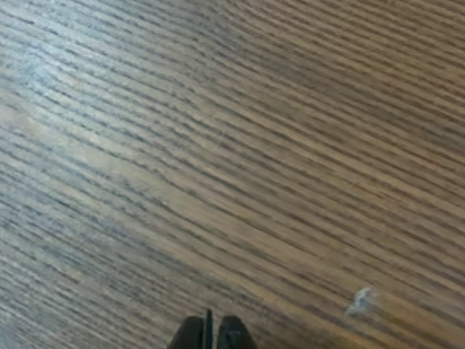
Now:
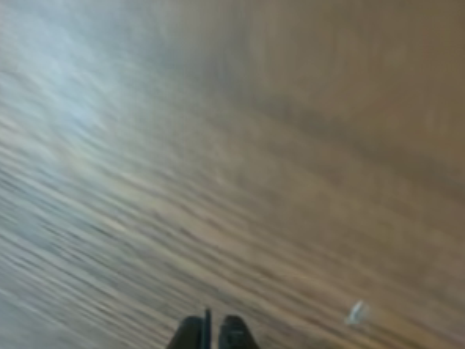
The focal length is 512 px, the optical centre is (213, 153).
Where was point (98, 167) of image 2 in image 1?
[58, 127]
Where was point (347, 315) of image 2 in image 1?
[352, 302]
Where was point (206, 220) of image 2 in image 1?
[186, 190]
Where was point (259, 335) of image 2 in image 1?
[251, 327]
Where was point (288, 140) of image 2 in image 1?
[283, 95]
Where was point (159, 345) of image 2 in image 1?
[132, 338]
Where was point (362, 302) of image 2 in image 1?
[368, 287]
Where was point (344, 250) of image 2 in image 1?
[349, 225]
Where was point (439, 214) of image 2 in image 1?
[461, 182]
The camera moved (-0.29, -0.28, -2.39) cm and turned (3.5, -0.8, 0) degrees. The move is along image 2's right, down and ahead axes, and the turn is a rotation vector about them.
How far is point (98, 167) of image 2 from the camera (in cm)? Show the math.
Match in image 1: (58, 127)
Lens distortion: small
With the camera's turn undone = (58, 127) rotated by (-3.5, 0.8, 0) degrees = (66, 158)
Parallax in x = 66 - 98 = -32 px
Pixels from centre = 66 - 213 = -147 px
Depth = (focal length * move right - pixels from centre * move ahead) / parallax = (512 * (-0.29) - (-147) * (-2.39)) / (-32) = (-148.48 - 351.33) / (-32) = -499.81 / (-32) = 15.6 cm
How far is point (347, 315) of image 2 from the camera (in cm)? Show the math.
Match in image 1: (352, 302)
Lens distortion: small
With the camera's turn undone = (352, 302) rotated by (-3.5, 0.8, 0) degrees = (363, 337)
Parallax in y = 337 - 315 = 22 px
Pixels from centre = 337 - 153 = 184 px
Depth = (focal length * move down - pixels from centre * move ahead) / parallax = (512 * (-0.28) - 184 * (-2.39)) / 22 = (-143.36 - (-439.76)) / 22 = 296.4 / 22 = 13.5 cm
